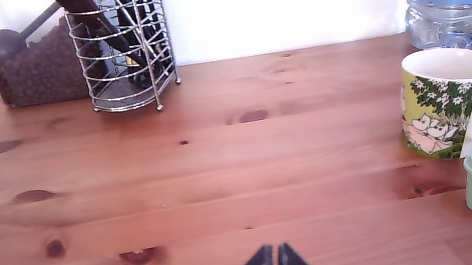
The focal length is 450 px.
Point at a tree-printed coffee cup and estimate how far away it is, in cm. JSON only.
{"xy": [449, 84], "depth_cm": 37.7}
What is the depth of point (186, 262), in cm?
33.1
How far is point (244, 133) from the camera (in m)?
0.49
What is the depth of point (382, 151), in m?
0.44
